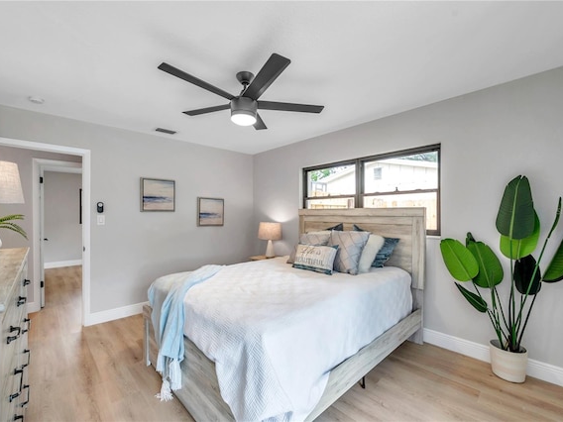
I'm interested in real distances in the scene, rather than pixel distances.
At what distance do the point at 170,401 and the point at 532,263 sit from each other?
9.82 feet

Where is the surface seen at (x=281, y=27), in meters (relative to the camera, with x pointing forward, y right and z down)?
(1.70, 0.00, -1.15)

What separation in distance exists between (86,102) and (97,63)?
35.6 inches

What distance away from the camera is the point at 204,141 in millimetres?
4217

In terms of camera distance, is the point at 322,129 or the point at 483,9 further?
the point at 322,129

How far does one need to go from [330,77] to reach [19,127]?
10.9 ft

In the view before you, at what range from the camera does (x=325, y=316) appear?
1721 millimetres

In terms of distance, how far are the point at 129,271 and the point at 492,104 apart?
14.7 feet

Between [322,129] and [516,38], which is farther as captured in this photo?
[322,129]

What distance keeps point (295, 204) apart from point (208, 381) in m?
3.01

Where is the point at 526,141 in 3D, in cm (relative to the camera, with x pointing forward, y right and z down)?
(237, 209, -59)

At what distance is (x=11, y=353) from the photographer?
117 centimetres

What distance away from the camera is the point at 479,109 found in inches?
103

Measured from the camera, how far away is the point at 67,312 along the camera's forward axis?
369 centimetres

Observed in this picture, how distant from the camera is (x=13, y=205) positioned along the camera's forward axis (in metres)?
3.56

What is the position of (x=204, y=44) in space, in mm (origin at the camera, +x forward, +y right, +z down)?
(1847, -526, -1139)

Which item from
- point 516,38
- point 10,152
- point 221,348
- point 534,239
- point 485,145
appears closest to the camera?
point 221,348

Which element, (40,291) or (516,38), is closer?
(516,38)

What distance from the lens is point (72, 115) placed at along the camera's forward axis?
310 cm

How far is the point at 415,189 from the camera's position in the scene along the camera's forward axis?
3.12 metres

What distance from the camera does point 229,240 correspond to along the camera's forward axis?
4758 mm

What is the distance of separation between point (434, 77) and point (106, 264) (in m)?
4.12

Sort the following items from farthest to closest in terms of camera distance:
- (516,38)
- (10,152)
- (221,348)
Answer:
(10,152) > (516,38) > (221,348)
